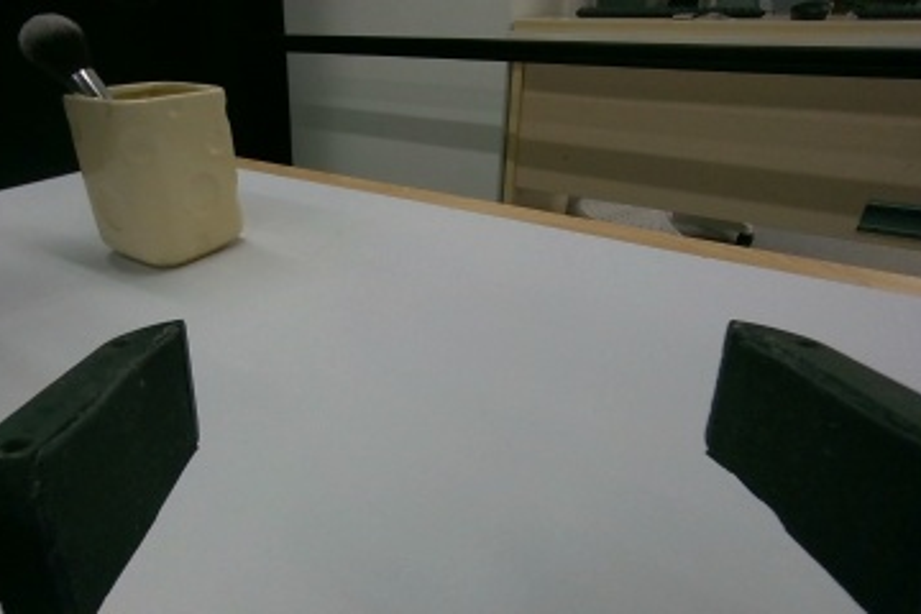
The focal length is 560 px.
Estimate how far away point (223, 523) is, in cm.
19.0
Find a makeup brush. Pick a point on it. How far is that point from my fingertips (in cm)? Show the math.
Where the fingertips would meet: pixel (444, 339), depth ≈ 11.2 cm
Makeup brush: pixel (57, 47), depth ≈ 33.5 cm
Forward = object depth − fingertip depth = 33.5 − 11.2 = 22.3 cm
Right of the fingertips ≈ -21.7 cm
Down from the fingertips ≈ -16.4 cm
Distance = √(forward² + right² + down²) = √(22.3² + (-21.7)² + (-16.4)²) = 35.2 cm
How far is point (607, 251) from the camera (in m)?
0.40
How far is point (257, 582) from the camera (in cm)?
17.0
